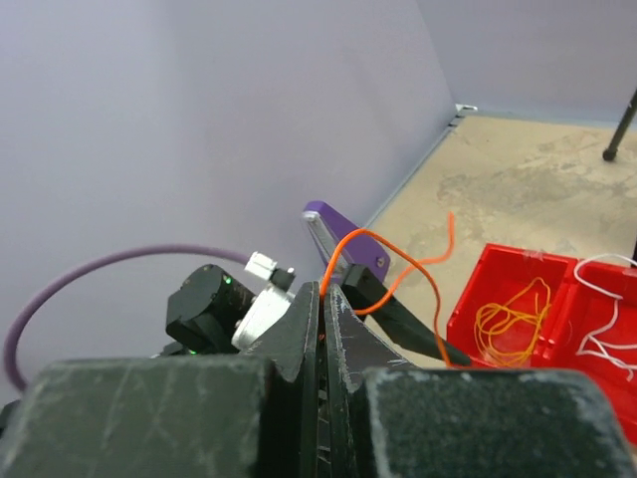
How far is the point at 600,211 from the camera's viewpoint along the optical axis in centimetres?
59.0

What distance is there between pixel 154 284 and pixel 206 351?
15.34 inches

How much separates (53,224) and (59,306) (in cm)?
13.3

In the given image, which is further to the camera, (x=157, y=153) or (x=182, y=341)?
(x=157, y=153)

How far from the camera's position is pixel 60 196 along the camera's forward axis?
0.558 meters

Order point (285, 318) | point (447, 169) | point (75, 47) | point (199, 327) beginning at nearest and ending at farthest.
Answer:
point (285, 318) → point (199, 327) → point (75, 47) → point (447, 169)

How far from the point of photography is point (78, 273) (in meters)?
0.603

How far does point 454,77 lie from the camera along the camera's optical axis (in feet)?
2.902

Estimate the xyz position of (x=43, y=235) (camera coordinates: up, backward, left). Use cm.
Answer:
(1.4, -56.3, 41.2)

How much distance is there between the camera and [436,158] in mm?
862

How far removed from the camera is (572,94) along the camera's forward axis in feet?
2.316

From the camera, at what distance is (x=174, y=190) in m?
0.646

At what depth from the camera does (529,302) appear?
56.1cm

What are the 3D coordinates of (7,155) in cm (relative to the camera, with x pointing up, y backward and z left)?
(11.8, -51.1, 42.1)

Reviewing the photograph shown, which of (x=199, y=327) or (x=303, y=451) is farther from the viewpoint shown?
(x=199, y=327)

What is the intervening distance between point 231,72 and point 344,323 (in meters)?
0.636

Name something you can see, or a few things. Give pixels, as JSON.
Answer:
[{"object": "white cable", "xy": [615, 313]}]

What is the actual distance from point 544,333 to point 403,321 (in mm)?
240
